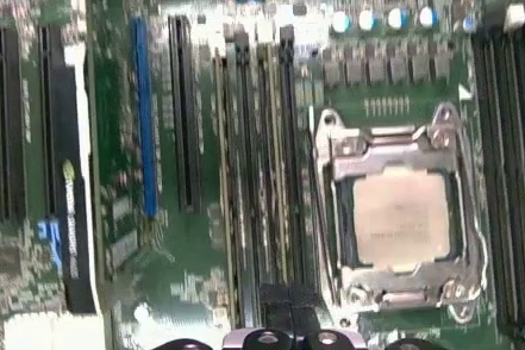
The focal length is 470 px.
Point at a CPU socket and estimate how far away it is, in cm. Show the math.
Position in the image: (399, 238)
Opposite edges: (395, 126), (404, 307)
Span in pixels = sqrt((404 - 395)^2 + (307 - 126)^2) = 181 px
Physical span: about 8.3 cm
Depth = focal length * physical span / span in pixels = 470 * 8.3 / 181 = 21.6 cm
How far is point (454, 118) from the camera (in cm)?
22.3
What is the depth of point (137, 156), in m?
0.20
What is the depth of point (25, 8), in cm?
22.4
